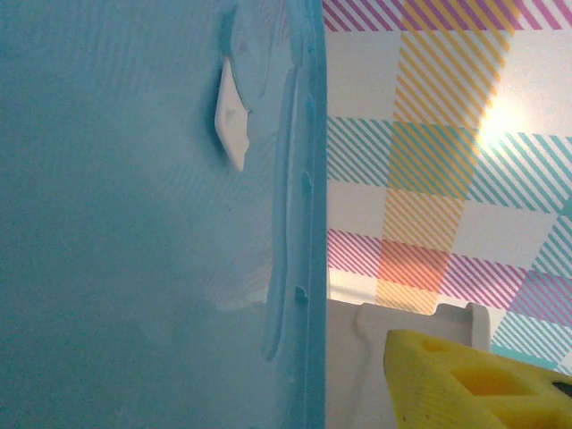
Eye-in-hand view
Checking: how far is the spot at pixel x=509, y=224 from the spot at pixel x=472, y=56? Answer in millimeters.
193 millimeters.

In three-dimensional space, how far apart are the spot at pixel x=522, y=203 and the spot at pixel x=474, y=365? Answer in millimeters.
368 millimeters.

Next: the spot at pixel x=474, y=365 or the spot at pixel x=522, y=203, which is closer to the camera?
The spot at pixel x=474, y=365.

